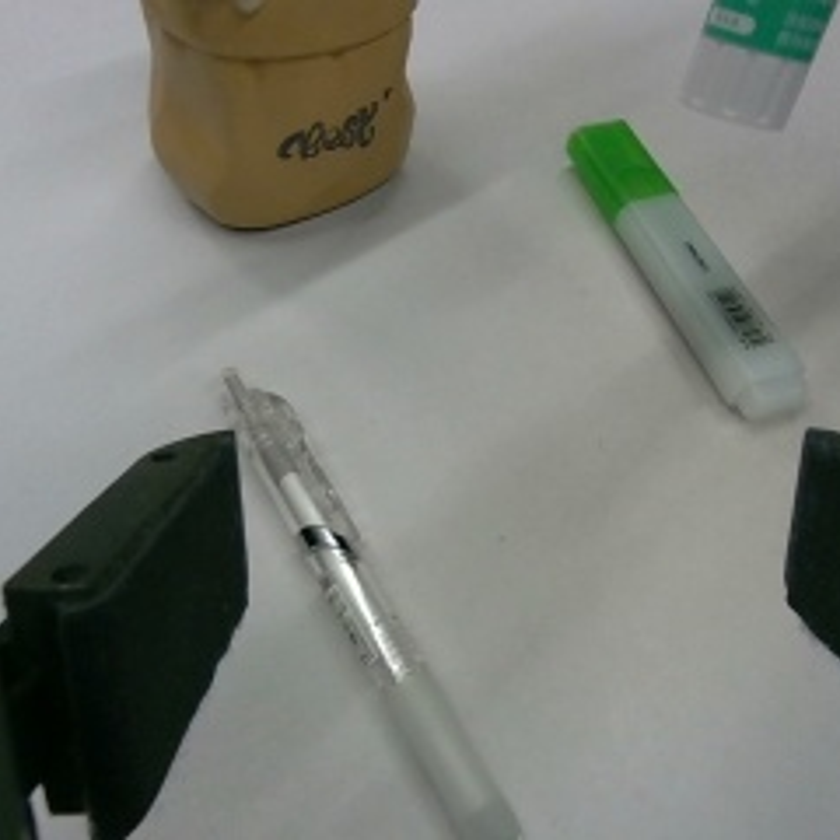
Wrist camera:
[INFO] closer: the cup or the pen: the pen
[INFO] the highlighter width, estimated: 2cm
